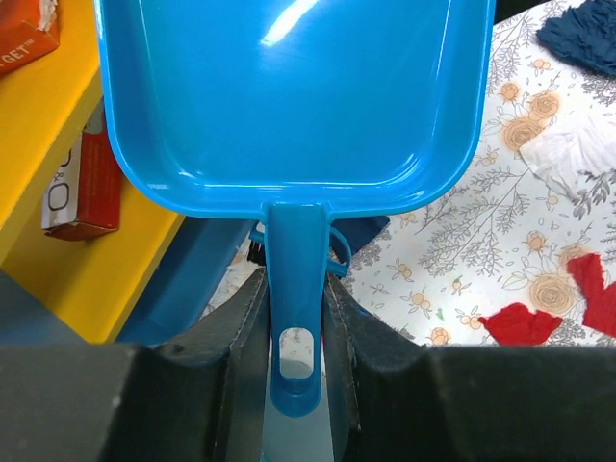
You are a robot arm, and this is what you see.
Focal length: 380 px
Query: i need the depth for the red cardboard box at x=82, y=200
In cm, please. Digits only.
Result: 32.1
